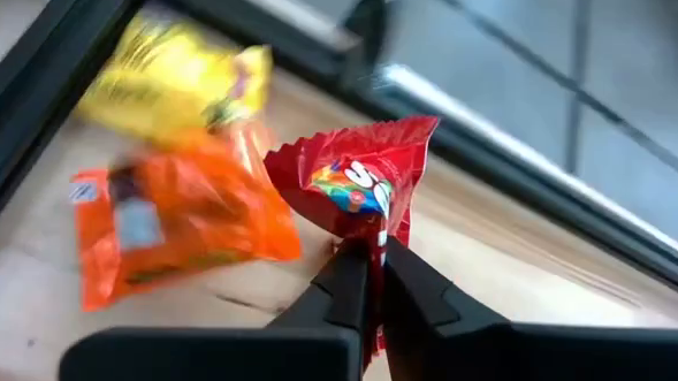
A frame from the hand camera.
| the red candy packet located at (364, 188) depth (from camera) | 0.097 m |
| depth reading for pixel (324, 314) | 0.062 m |
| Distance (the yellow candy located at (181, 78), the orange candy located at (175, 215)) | 0.056 m |
